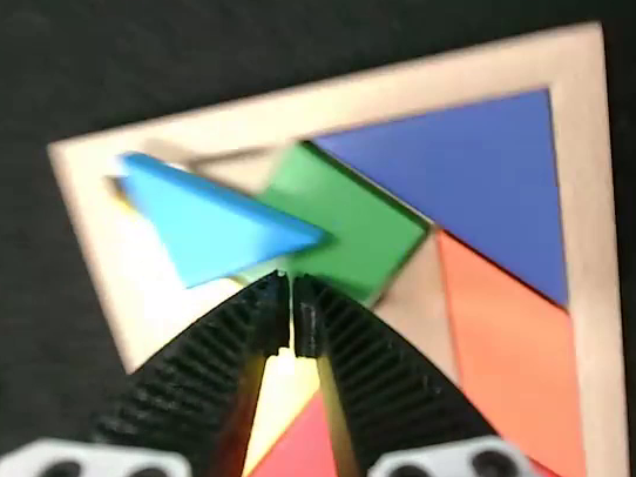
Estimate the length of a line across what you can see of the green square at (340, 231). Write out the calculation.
Physical size ≈ 3.8 cm
Edges: (268, 184), (398, 270)
Size in pixels = √((398 - 268)² + (270 - 184)²) = 156 px
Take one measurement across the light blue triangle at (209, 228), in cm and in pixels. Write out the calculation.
Physical size ≈ 2.8 cm
Edges: (184, 285), (229, 187)
Size in pixels = √((229 - 184)² + (285 - 187)²) = 108 px
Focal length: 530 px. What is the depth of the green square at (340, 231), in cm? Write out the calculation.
Depth = focal length · physical size / size in pixels = 530 · 3.8 / 156 = 12.9 cm
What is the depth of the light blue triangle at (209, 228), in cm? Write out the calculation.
Depth = focal length · physical size / size in pixels = 530 · 2.8 / 108 = 13.7 cm
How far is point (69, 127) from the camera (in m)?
0.140
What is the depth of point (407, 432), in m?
0.085
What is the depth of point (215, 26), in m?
0.127
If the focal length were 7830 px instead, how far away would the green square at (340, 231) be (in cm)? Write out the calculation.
Depth = focal length · physical size / size in pixels = 7830 · 3.8 / 156 = 190.7 cm
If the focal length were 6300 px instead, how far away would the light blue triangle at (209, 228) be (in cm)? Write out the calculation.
Depth = focal length · physical size / size in pixels = 6300 · 2.8 / 108 = 163.3 cm
